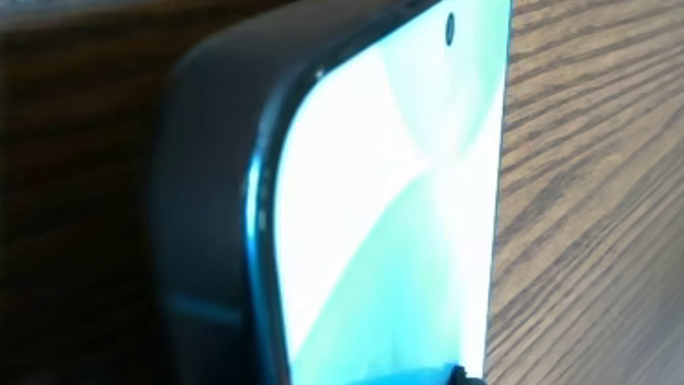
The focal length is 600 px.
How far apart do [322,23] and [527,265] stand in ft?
0.319

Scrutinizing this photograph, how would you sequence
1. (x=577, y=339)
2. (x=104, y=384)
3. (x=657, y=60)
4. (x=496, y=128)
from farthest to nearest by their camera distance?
(x=577, y=339) > (x=657, y=60) > (x=496, y=128) > (x=104, y=384)

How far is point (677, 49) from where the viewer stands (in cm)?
15.9

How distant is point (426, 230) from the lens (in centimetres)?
7.8

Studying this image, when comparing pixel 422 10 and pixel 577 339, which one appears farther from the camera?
pixel 577 339

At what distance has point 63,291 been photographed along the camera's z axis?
0.068 m

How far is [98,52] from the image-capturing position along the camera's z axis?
62 millimetres

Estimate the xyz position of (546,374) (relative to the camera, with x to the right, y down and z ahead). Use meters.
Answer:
(0.059, 0.052, 0.169)

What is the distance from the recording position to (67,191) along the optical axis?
0.065 metres

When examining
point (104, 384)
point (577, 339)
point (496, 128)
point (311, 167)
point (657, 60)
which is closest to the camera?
point (311, 167)

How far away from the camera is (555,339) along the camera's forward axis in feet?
0.541

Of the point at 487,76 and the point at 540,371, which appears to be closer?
the point at 487,76

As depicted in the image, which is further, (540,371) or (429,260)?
(540,371)

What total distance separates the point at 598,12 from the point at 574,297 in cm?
8.0

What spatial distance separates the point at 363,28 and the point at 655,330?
0.224m

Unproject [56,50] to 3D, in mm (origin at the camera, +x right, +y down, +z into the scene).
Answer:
(-27, -14, 60)

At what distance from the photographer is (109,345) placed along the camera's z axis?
0.242 feet

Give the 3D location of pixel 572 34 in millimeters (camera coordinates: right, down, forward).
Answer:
(48, -33, 120)

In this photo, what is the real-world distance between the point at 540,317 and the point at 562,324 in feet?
0.056

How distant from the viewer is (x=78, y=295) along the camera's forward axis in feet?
0.227

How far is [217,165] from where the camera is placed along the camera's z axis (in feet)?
0.167

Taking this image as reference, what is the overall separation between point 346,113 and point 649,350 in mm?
232
